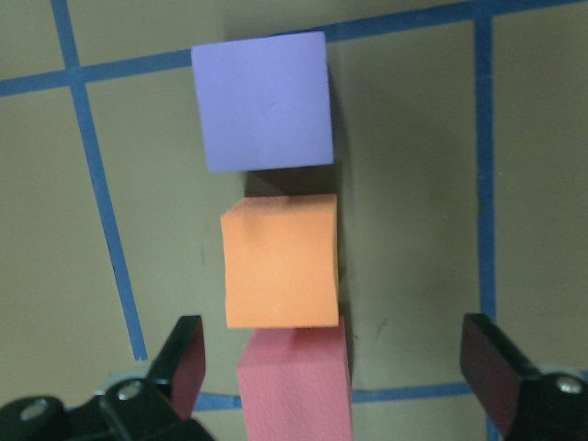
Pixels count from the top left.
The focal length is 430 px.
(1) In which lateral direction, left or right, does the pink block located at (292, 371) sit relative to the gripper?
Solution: left
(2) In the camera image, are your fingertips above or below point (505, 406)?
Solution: above
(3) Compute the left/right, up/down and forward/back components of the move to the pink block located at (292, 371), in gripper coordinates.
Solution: left: 18 mm, down: 59 mm, forward: 65 mm
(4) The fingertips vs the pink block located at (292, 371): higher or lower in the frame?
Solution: higher
